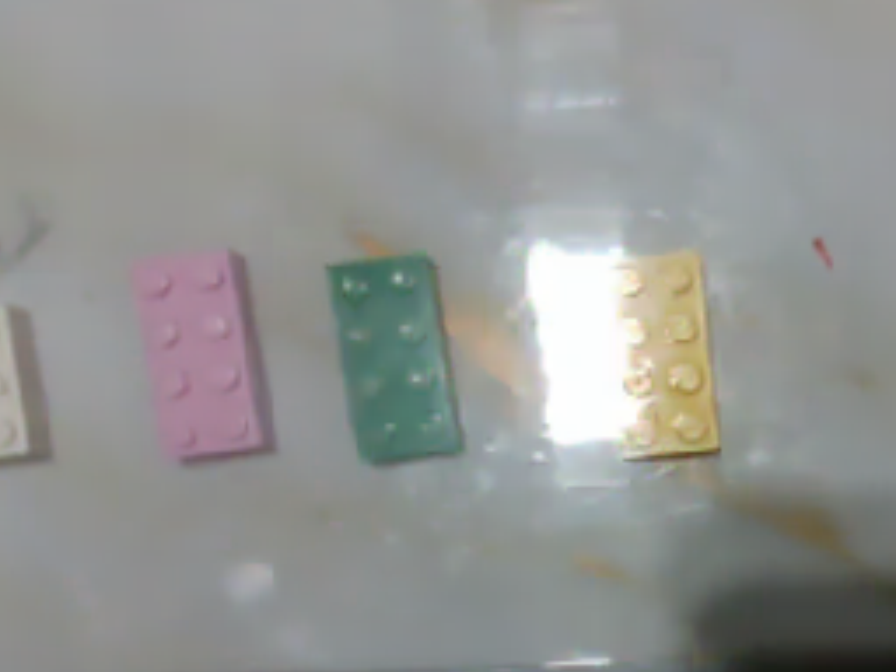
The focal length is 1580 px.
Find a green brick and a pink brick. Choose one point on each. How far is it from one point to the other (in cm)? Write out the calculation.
Green brick: pixel (379, 288), depth ≈ 25.3 cm
Pink brick: pixel (211, 397), depth ≈ 25.3 cm
Offset in the image plane ≈ 3.2 cm
Depth offset = 25.3 − 25.3 = 0.0 cm
Distance = √(offset in the image plane² + depth offset²) = √(3.2² + 0.0²) = 3.2 cm
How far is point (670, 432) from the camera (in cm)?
25.7
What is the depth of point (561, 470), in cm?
26.4
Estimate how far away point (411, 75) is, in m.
0.26
